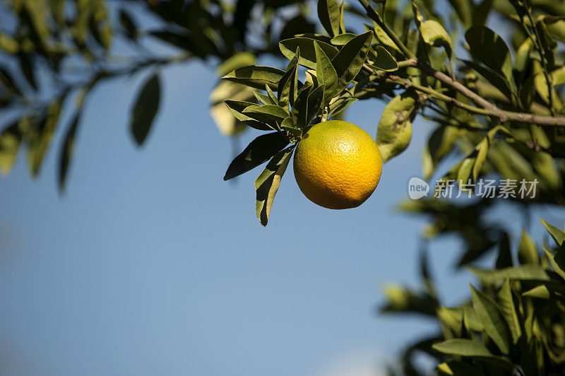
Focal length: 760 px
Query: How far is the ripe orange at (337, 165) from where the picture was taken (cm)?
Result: The camera is 53.1 centimetres from the ripe orange at (337, 165).
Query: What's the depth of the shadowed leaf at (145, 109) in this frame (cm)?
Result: Somewhere near 80.6 centimetres.
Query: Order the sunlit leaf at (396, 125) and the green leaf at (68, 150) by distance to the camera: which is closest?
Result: That's the sunlit leaf.
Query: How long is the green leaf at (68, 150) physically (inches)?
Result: It's 3.7 inches long.
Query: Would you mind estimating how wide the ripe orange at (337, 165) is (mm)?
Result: Maybe 64 millimetres.
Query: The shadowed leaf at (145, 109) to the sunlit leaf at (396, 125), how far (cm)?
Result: Around 32.4 centimetres, point to point.
